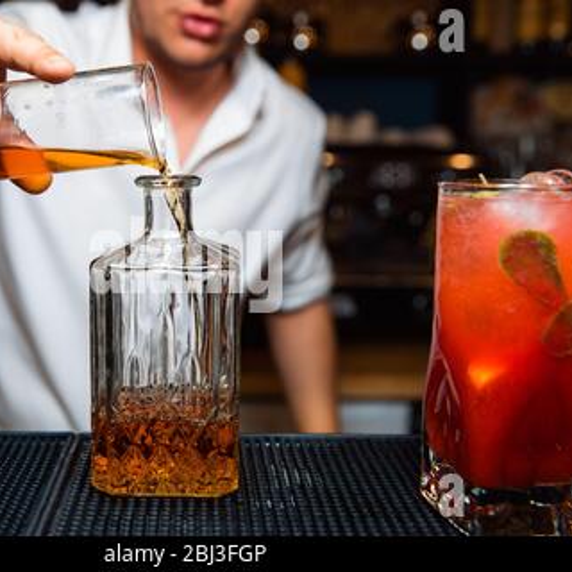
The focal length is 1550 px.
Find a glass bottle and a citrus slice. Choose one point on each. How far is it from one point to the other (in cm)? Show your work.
Glass bottle: pixel (167, 356), depth ≈ 88.0 cm
Citrus slice: pixel (533, 265), depth ≈ 80.3 cm
Offset across the image ≈ 19.7 cm
Depth offset = 88.0 − 80.3 = 7.7 cm
Distance = √(offset across the image² + depth offset²) = √(19.7² + 7.7²) = 21.2 cm
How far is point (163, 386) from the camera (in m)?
0.874
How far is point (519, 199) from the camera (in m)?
0.804
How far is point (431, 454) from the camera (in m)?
0.852
